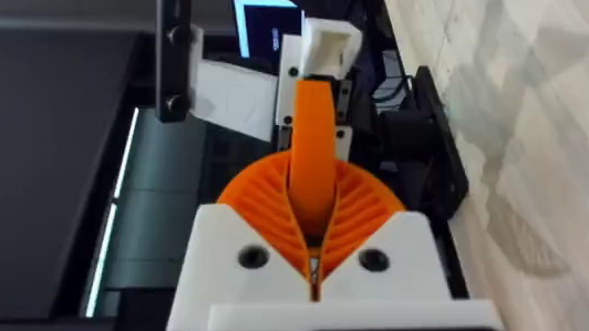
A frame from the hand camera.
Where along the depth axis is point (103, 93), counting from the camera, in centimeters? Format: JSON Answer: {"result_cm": 300.4}
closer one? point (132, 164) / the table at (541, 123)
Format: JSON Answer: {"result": "table at (541, 123)"}
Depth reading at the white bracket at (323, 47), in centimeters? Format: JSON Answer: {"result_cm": 27.1}
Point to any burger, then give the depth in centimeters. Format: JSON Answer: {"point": null, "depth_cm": null}
